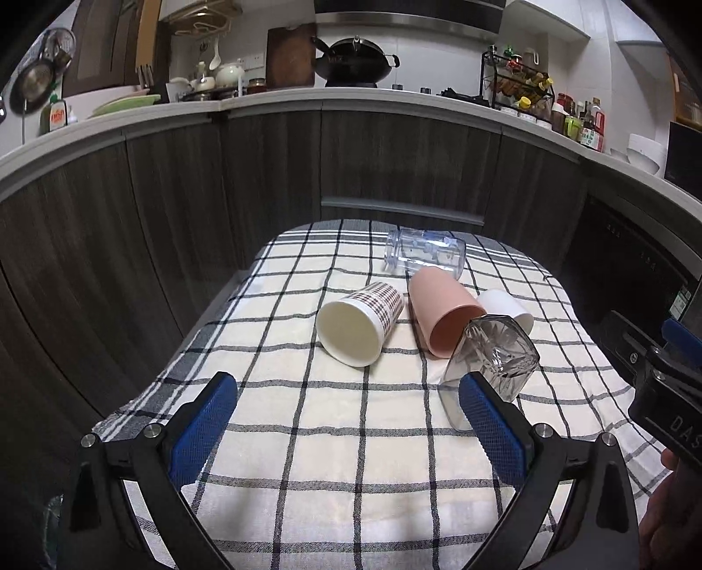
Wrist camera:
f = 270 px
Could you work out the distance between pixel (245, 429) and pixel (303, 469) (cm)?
~6.2 centimeters
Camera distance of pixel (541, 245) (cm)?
~84.6 centimeters
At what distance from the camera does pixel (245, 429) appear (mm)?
~203 millimeters
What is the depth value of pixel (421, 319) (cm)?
~28.8 centimeters
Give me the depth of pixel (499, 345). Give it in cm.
~18.4 centimeters
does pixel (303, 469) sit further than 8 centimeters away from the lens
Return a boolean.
true
